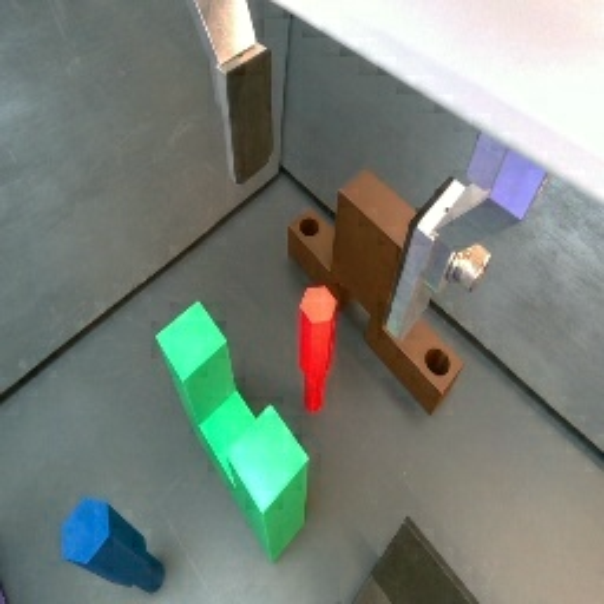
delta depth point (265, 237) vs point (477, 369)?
The front-to-back separation from point (477, 369) back to point (265, 237) is 2.8 inches.

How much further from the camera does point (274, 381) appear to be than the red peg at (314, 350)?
The depth of point (274, 381) exceeds that of the red peg at (314, 350) by 3.0 inches.

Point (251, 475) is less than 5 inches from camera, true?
No

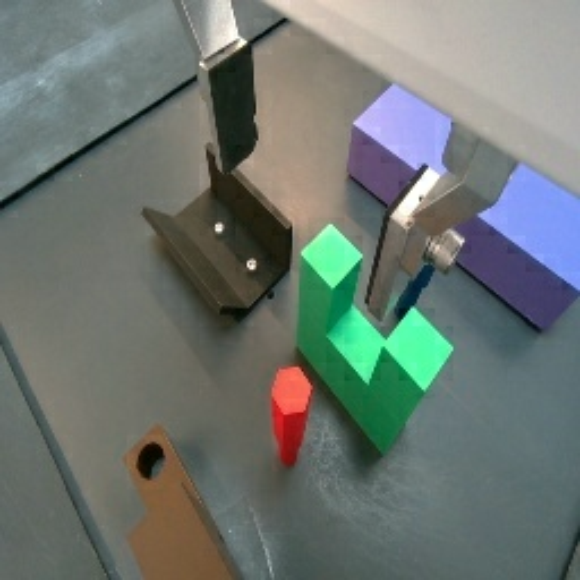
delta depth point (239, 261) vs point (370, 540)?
The front-to-back separation from point (370, 540) back to point (239, 261) is 3.8 inches.

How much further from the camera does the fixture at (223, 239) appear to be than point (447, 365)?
The depth of the fixture at (223, 239) exceeds that of point (447, 365) by 2.1 inches.

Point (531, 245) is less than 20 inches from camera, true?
Yes

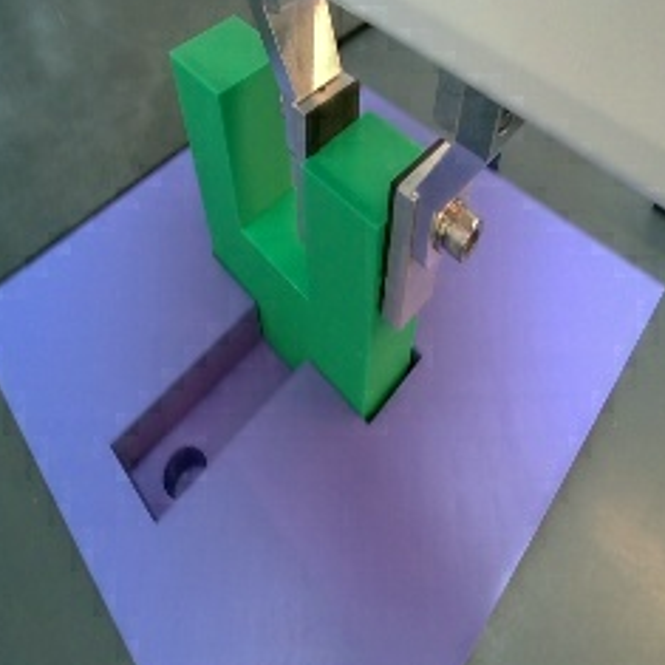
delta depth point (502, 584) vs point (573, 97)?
The front-to-back separation from point (573, 97) back to point (502, 584) is 3.3 inches.

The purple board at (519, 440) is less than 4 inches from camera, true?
No

